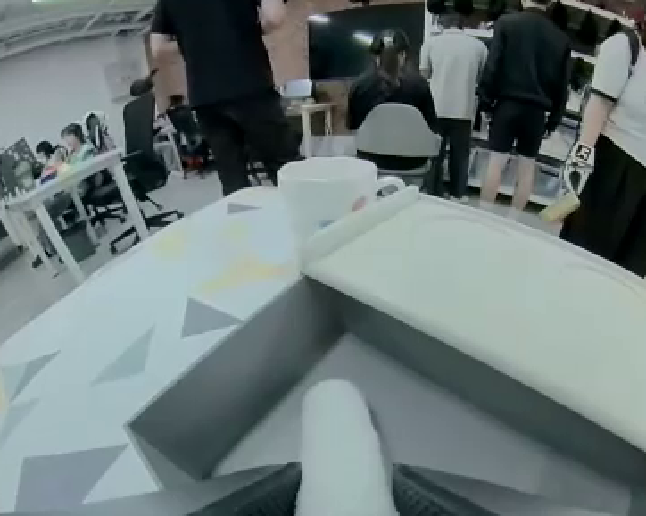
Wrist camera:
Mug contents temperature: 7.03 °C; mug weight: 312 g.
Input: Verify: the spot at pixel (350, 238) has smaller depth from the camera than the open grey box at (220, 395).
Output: no
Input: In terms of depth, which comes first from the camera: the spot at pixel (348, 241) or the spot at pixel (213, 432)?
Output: the spot at pixel (213, 432)
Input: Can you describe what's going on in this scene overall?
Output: The view looks across a table patterned with triangles, with an open box and a mug on it. Behind the table is a busy room where several people are standing, while others sit on chairs. There is a dark screen on the back wall and a white desk over to the left.
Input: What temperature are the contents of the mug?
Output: 7.03 °C
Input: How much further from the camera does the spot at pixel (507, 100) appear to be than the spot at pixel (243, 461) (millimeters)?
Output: roughly 1261 mm
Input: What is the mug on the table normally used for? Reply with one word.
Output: Drinking
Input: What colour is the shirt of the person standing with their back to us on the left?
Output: Black
